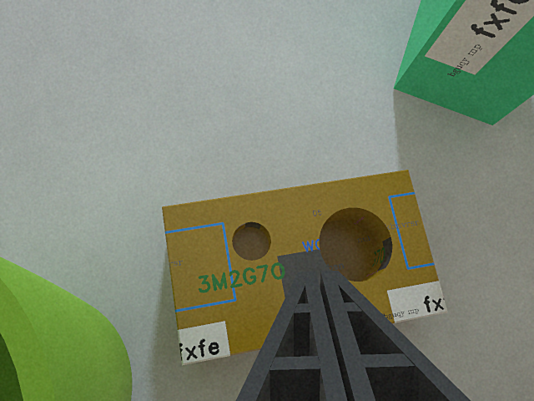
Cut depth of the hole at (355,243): 19mm
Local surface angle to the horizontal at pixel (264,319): 0°
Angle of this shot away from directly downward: 16°
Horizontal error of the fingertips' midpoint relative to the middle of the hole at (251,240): 22mm
